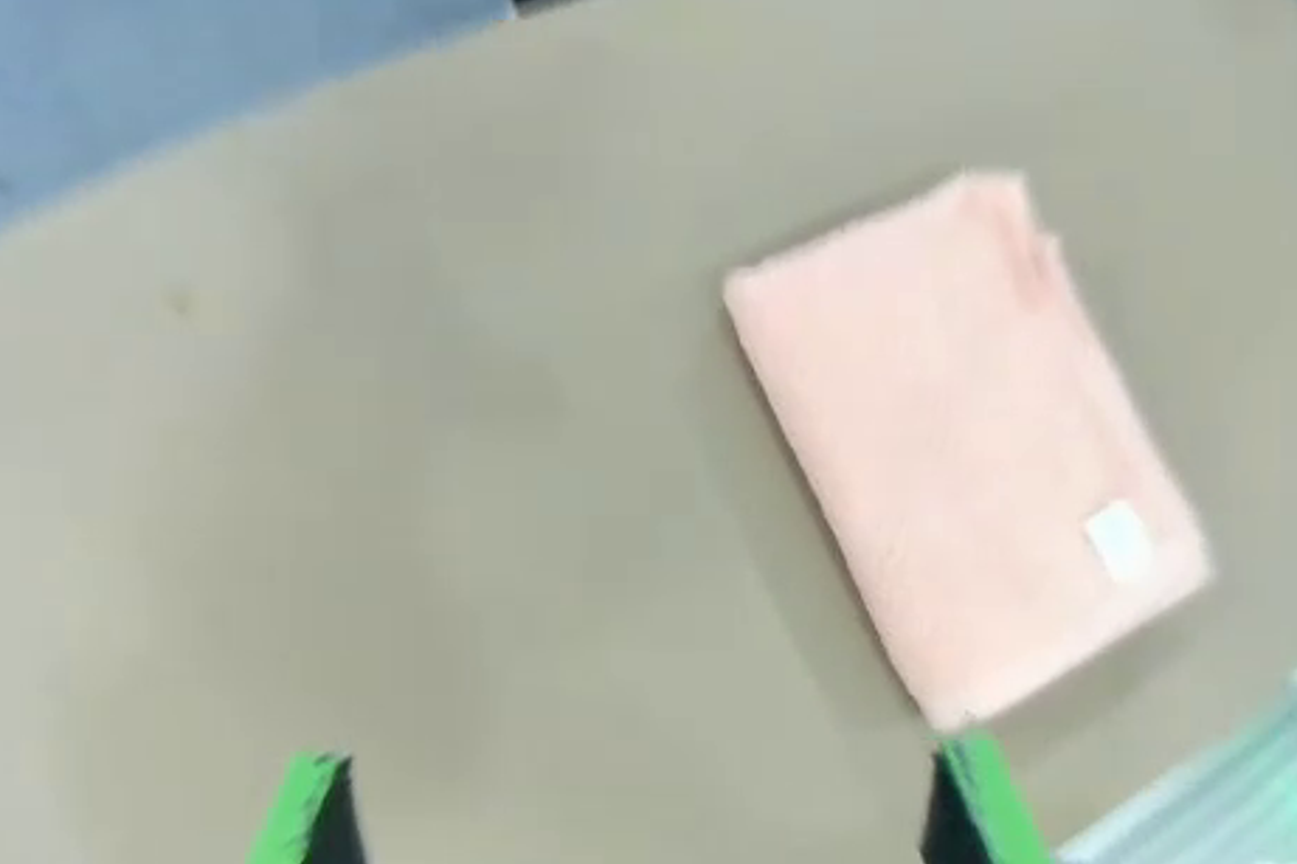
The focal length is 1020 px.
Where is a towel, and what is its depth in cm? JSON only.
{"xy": [960, 437], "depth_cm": 51.4}
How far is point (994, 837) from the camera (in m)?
0.113
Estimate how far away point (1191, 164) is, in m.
0.655
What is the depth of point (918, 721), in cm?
53.8
